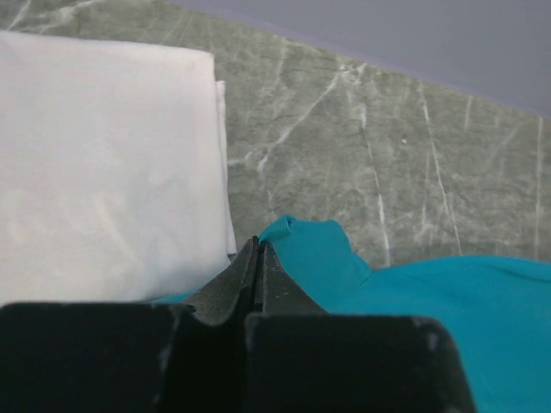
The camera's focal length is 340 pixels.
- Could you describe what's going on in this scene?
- A black gripper reaches in from the bottom of the view over a piece of teal fabric, part of which is bunched up near its tips. A folded white cloth lies to the left. Both rest on a grey surface with pale, marble-like veins, and a plain grey area fills the top right.
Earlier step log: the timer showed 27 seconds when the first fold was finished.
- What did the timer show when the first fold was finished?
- 27 seconds
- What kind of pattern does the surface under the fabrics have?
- Pale, marble-like veins
- Please determine whether point (536, 282) is closer to the camera than point (99, 189). Answer yes or no.
- No
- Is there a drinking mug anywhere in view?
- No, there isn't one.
